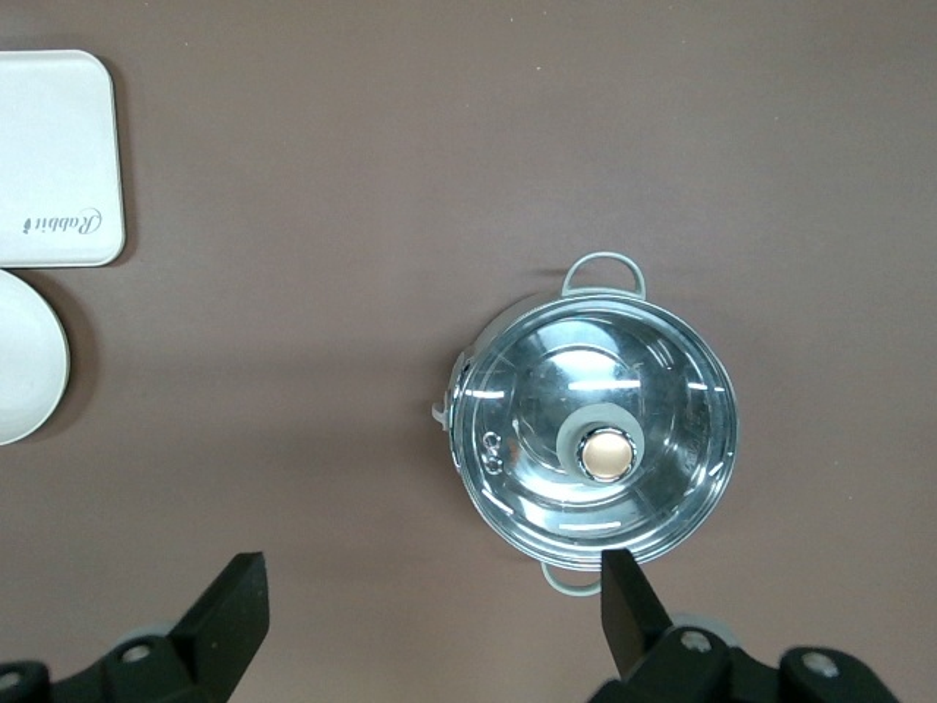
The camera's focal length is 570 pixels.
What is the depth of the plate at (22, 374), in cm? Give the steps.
Physical size ≈ 15.2 cm
Edges: (35, 290), (35, 431)
Size in the image = 431 - 290 = 141 px
Depth = focal length × physical size / size in the image = 570 × 15.2 / 141 = 61.4 cm
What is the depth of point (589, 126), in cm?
57.8
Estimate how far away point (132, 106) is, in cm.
59.1
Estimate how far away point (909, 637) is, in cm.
62.6
